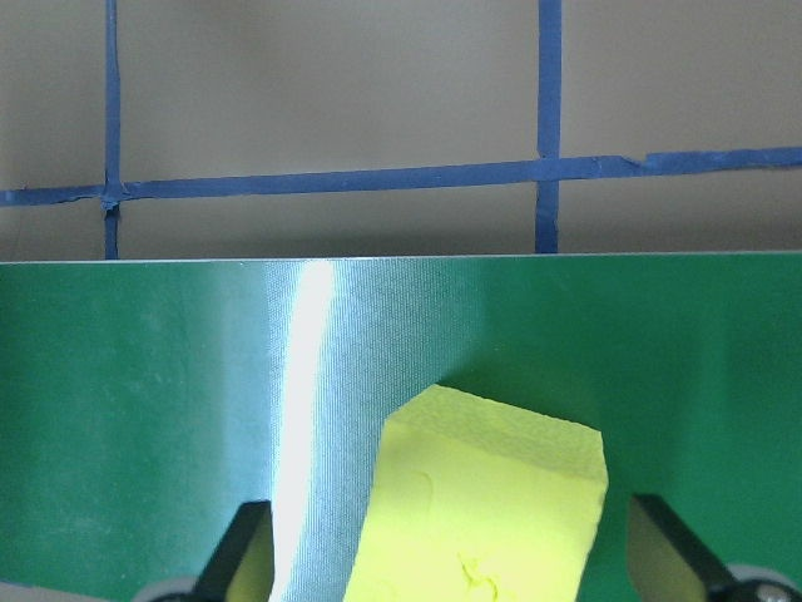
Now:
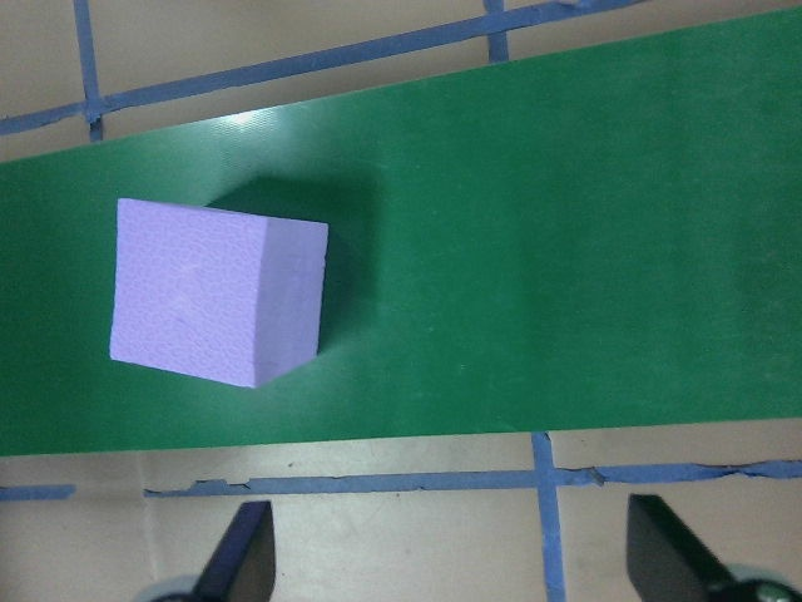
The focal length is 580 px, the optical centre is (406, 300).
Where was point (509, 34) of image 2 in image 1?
[561, 184]
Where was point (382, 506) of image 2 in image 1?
out of view
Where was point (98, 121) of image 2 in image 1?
[115, 208]
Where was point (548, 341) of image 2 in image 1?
hidden
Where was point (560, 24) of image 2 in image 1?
[622, 182]
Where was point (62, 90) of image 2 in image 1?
[82, 170]
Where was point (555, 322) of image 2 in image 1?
hidden
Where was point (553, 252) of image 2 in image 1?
hidden
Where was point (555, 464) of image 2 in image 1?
out of view
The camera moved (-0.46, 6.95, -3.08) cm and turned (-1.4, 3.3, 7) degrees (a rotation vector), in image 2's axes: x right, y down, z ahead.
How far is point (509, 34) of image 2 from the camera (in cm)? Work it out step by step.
Same point in image 1: (561, 184)
Lens distortion: small
Corrected for the turn = (561, 184) rotated by (1.4, -3.3, -7) degrees = (511, 155)
Shift in y = 155 - 34 = 121 px
Pixels from centre = 155 - 300 = -145 px
Depth = (focal length * move down - pixels from centre * move ahead) / shift = (580 * 6.95 - (-145) * (-3.08)) / 121 = (4031 - 446.6) / 121 = 3584.4 / 121 = 29.6 cm
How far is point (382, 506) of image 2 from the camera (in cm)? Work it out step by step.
Same point in image 1: out of view, so can't triangulate
Depth by eye ≈ 33.8 cm
